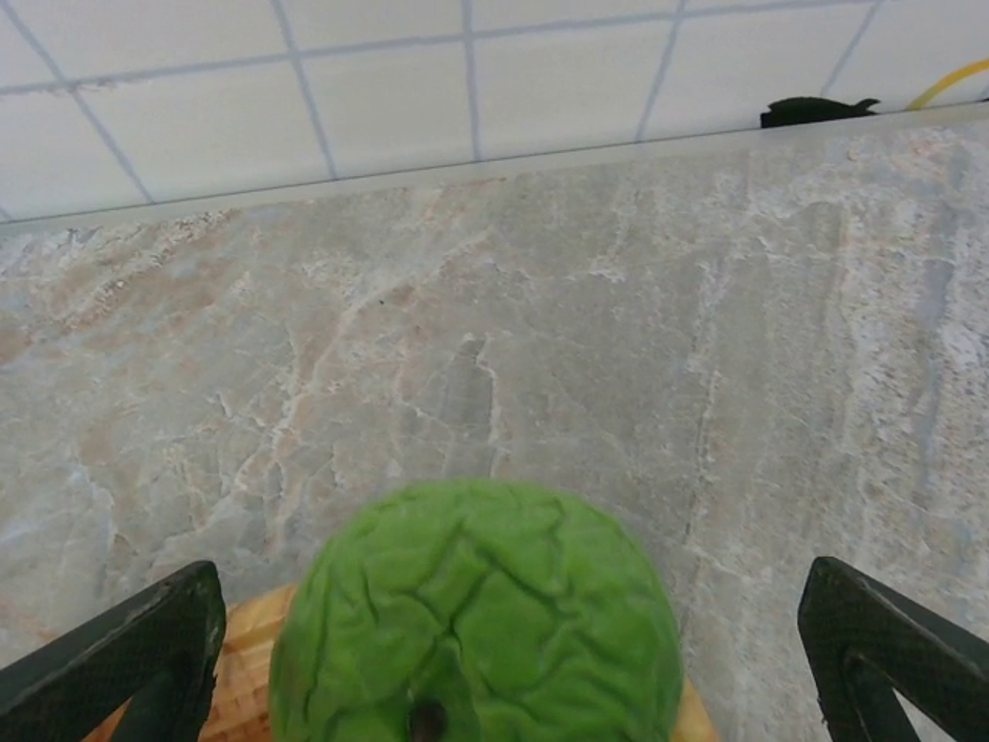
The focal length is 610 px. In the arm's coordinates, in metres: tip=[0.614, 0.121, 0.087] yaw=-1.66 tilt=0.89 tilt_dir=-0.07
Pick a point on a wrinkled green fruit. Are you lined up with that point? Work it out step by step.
Wrinkled green fruit: pixel (473, 603)
Spot straight below the gripper: (513, 592)
Offset right in the image ~ -0.005 m
Offset up in the image ~ -0.002 m
Image right, in the arm's axes = (cos(yaw), sin(yaw)) = (cos(-1.66), sin(-1.66)) = (-0.089, -0.996)
Image up, in the arm's axes = (-sin(yaw), cos(yaw)) = (0.996, -0.089)
Move = offset right * image right + offset up * image up = -0.005 * (-0.089, -0.996) + (-0.002) * (0.996, -0.089) = (-0.002, 0.005) m
Goal = tip + move = (0.614, 0.121) + (-0.002, 0.005) = (0.612, 0.126) m
Distance to move = sqrt((-0.002)**2 + 0.005**2) = 0.005 m
Lined up (within 0.02 m)? 0.005 < 0.02, so yes
